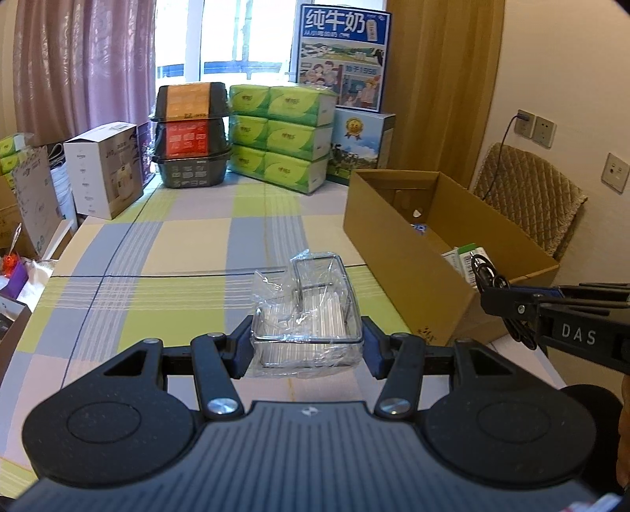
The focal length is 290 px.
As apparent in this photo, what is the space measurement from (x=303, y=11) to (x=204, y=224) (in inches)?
22.53

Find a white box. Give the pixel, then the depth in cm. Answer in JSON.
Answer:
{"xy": [104, 169], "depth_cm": 47.8}

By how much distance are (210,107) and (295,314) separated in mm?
614

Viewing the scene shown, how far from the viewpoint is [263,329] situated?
13.3cm

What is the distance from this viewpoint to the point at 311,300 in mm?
147

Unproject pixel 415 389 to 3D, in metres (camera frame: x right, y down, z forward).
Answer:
(0.027, 0.035, 0.065)

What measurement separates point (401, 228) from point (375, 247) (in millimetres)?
87

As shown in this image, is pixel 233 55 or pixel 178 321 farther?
pixel 233 55

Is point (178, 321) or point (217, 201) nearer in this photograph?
point (178, 321)

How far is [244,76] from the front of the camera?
1564mm

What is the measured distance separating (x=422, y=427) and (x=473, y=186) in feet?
3.871

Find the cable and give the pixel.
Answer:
(486, 272)

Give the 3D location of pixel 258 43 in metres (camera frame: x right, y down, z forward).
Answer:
(-0.307, -1.257, 1.441)

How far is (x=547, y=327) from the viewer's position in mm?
135

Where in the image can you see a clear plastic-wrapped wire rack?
(311, 303)

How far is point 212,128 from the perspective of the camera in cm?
62.0

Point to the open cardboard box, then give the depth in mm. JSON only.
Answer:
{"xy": [398, 252], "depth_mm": 392}

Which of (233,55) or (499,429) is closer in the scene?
(499,429)

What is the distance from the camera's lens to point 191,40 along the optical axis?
1.280 metres

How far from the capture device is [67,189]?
1.145 meters

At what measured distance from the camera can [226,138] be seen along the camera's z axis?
2.215ft

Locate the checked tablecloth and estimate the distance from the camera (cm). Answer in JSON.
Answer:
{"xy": [158, 252], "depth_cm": 47.5}
